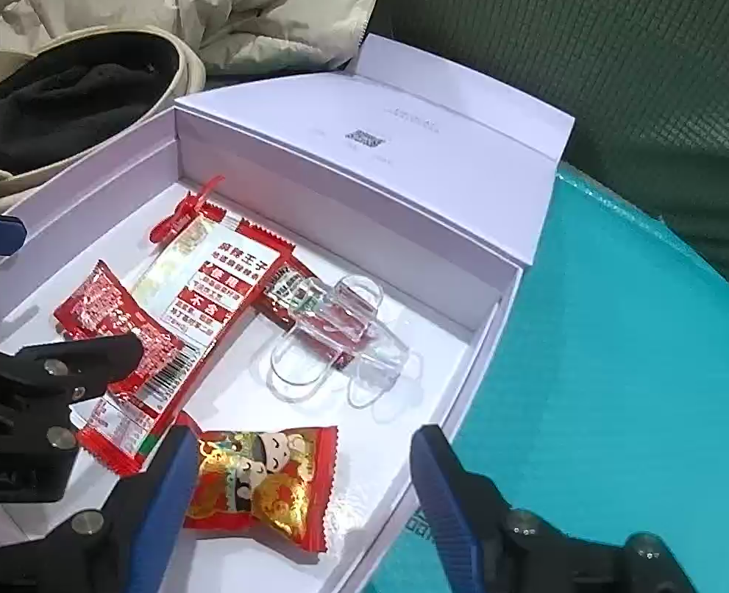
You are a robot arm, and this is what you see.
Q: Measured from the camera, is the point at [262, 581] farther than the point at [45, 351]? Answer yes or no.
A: yes
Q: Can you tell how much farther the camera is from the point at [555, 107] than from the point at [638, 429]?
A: 6.7 in
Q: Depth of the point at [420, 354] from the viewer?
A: 8.9 in
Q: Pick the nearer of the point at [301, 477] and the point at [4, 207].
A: the point at [301, 477]
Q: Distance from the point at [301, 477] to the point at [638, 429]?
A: 7.5 in
